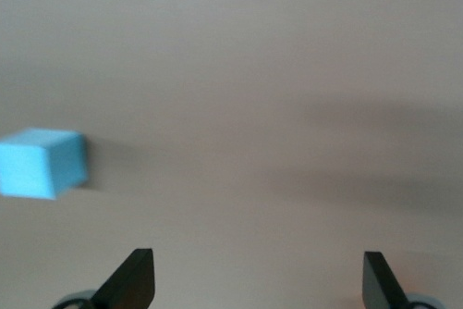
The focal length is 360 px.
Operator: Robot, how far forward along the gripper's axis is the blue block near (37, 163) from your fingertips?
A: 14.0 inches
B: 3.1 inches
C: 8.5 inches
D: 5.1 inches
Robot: C
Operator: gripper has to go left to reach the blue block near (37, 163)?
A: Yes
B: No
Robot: A
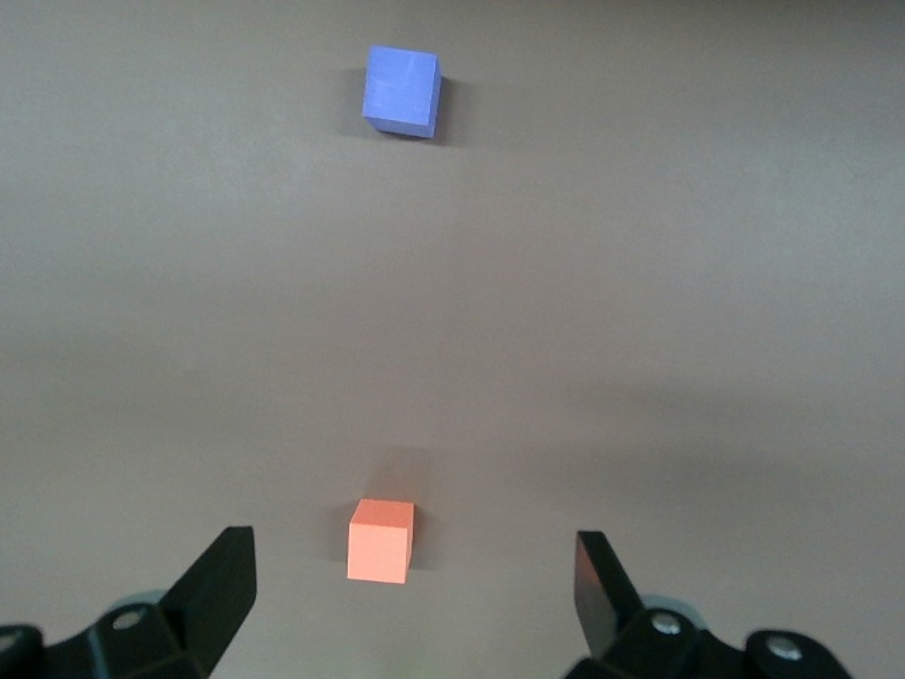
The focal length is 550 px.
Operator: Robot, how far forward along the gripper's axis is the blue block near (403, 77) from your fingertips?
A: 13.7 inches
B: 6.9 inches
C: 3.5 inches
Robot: A
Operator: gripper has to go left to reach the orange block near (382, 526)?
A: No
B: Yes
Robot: B
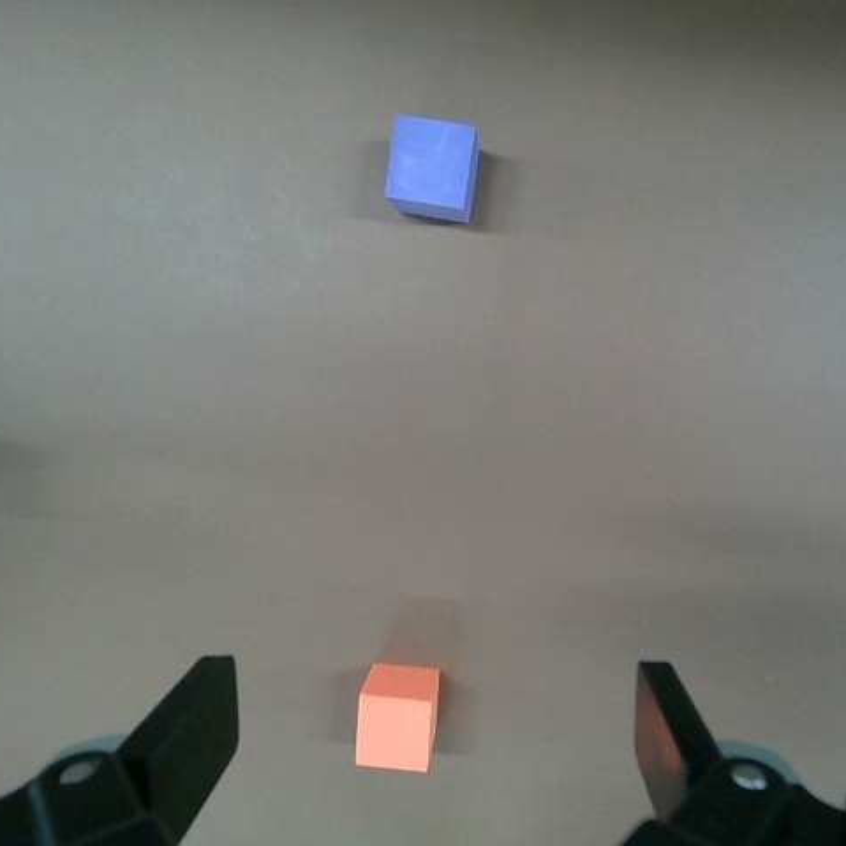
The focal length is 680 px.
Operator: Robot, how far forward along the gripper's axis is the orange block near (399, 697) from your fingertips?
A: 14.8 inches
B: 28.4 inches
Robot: A
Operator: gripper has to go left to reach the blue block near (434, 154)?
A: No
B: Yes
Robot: B
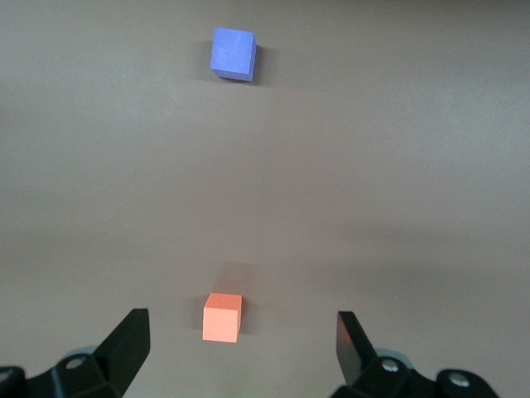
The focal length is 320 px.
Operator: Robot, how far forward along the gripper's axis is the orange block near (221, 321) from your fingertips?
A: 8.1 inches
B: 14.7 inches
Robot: B
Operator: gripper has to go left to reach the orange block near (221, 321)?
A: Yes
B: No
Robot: A
